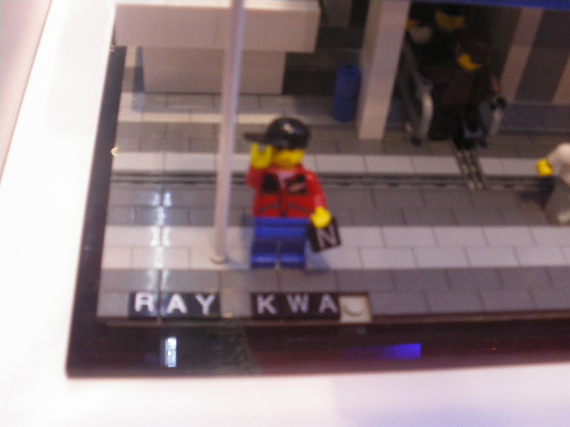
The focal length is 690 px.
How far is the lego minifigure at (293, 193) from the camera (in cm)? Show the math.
Opposite edges: (283, 116), (292, 267)
Physical size ≈ 3.9 cm
Apparent size = √((292 − 283)² + (267 − 116)²) = 151 px
Distance = focal length × physical size / apparent size = 690 × 3.9 / 151 = 17.8 cm
